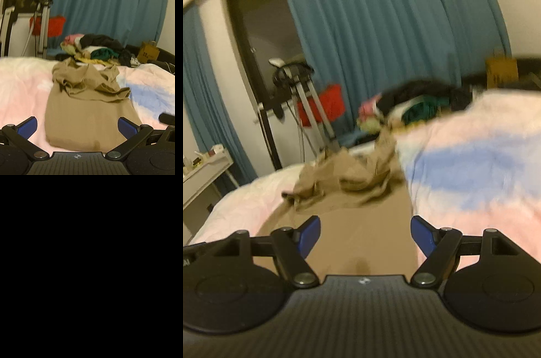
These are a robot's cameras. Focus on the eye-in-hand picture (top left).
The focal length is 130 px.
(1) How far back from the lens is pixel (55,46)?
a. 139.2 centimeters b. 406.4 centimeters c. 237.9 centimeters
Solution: a
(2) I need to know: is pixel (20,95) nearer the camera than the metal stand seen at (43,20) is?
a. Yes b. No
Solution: a
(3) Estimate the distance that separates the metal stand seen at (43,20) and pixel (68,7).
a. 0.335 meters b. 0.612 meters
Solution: b
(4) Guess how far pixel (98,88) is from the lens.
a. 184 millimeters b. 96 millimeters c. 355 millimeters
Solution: c
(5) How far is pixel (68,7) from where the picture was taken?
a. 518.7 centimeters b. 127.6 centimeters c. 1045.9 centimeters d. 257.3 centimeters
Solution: b
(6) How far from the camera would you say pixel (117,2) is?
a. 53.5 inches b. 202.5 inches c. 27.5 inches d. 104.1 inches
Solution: a
